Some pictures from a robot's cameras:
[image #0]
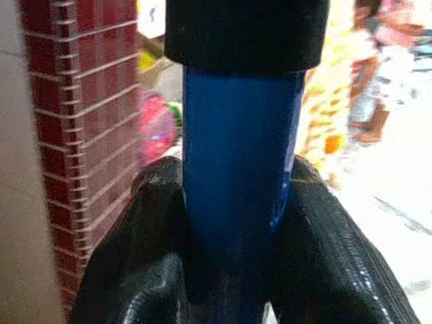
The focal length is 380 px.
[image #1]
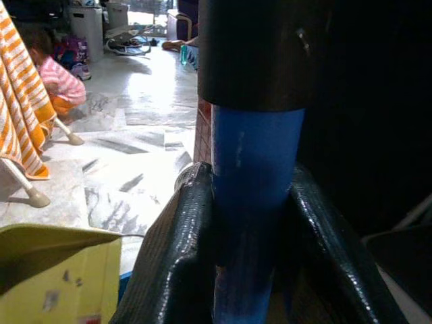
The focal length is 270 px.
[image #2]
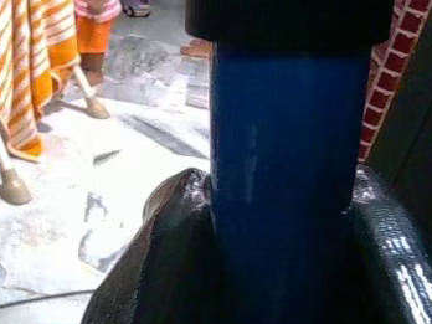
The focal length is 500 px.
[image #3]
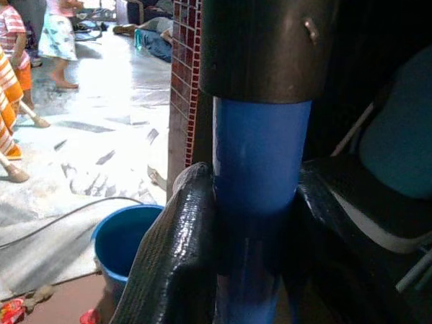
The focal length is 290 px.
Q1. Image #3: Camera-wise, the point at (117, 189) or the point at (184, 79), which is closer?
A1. It's the point at (184, 79).

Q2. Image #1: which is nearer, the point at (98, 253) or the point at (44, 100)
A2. The point at (98, 253) is nearer the lens.

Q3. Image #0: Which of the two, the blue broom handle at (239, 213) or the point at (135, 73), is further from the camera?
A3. Probably the point at (135, 73).

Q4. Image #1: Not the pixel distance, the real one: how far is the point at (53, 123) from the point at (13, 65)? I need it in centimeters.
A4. Roughly 38.2 centimeters in a straight line.

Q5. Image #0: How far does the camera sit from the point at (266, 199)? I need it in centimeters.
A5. 6.6 centimeters from the camera.

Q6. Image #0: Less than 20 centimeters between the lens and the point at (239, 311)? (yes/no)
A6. Yes.

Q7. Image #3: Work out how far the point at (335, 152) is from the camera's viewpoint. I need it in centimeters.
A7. 106.0 centimeters or so.

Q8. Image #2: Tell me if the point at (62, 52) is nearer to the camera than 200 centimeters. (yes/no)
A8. Yes.

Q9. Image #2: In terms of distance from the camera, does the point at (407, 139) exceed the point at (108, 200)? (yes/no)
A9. No.

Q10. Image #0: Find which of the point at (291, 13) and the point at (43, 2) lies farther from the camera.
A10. The point at (43, 2) lies farther out.

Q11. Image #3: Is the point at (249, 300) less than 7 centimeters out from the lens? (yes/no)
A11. No.

